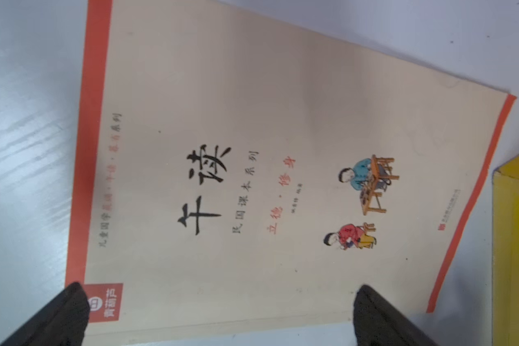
Q1. From where the fingers are now, what move reaches the cream book at pixel (285, 160)? Give all three directions. (Unit: m) Return JSON. Count left and down and forward as positive.
A1. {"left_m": -0.03, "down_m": -0.01, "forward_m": 0.06}

